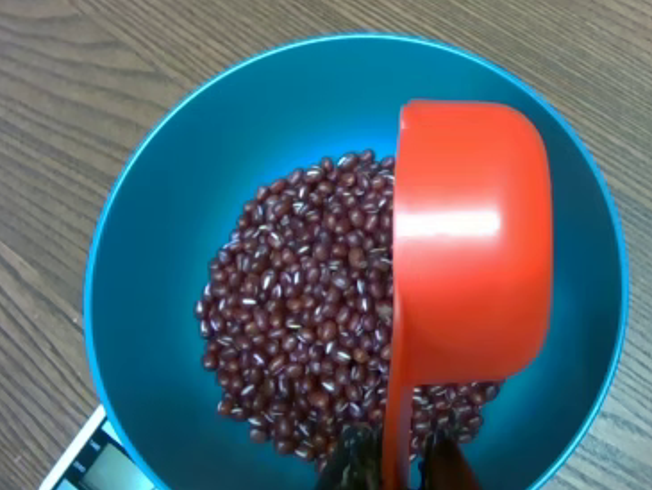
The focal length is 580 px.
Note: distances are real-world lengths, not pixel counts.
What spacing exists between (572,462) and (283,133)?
0.188 meters

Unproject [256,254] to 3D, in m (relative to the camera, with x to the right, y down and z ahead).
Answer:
(-0.026, 0.004, 0.234)

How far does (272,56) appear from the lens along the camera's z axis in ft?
0.670

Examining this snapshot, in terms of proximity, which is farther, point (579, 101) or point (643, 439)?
point (579, 101)

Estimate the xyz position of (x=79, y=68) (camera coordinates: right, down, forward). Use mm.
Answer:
(-134, -98, 345)

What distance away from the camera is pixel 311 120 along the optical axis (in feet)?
0.766

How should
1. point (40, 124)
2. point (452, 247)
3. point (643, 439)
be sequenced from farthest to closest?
point (40, 124) → point (643, 439) → point (452, 247)

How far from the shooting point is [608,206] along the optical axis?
0.168 meters

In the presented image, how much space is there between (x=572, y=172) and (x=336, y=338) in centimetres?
10.3

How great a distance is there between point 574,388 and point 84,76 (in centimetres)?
30.4

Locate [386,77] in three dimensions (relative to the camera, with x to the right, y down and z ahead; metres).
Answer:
(0.023, -0.062, 0.215)

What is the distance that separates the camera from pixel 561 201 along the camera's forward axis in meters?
0.191

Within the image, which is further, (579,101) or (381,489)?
(579,101)

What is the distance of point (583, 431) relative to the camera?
15.1cm

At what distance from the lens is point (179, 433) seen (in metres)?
0.195

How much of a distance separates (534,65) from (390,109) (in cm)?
12.4

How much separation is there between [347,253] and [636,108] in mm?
181

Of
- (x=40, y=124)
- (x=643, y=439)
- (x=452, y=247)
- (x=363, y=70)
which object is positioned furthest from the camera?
(x=40, y=124)

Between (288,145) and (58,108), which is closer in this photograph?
(288,145)

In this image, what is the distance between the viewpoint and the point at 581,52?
30.1 cm

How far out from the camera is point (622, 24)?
11.90 inches

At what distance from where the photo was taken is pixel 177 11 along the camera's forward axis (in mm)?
348

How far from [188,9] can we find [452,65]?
0.677 ft
